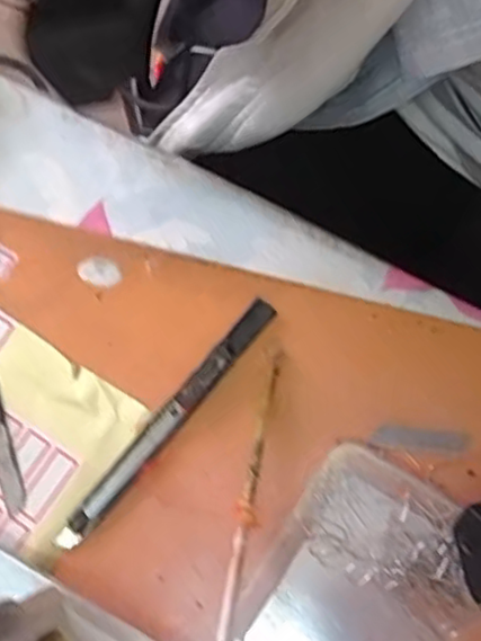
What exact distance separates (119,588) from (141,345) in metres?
0.105

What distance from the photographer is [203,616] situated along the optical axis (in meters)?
0.302

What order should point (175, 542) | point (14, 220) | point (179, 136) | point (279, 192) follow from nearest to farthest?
point (175, 542) → point (14, 220) → point (179, 136) → point (279, 192)

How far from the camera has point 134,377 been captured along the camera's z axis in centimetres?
32.0

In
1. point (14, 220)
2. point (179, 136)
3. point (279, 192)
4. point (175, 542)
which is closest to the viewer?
point (175, 542)

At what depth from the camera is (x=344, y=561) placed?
0.978 feet

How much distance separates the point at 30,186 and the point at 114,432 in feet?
0.405

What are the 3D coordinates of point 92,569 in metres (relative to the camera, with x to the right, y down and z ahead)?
(-0.063, 0.107, 0.306)

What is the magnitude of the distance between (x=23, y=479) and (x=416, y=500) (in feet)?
0.554

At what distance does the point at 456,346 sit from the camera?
31.4cm

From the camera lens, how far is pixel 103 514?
308mm

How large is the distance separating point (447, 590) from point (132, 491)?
138 millimetres

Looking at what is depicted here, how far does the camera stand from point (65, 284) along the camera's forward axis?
33.3 centimetres

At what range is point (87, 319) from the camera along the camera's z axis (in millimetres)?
328

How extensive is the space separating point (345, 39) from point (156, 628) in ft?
0.812

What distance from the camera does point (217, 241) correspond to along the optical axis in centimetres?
33.2

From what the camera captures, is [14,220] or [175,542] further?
[14,220]

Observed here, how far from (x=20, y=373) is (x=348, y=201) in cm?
24.7

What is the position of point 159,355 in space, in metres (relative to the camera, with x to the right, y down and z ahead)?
(-0.036, 0.016, 0.321)

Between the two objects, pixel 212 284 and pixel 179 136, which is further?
pixel 179 136

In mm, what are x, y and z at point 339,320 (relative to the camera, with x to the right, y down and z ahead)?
(44, 0, 319)

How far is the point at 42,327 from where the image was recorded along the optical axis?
328mm

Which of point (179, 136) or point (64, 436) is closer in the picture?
point (64, 436)
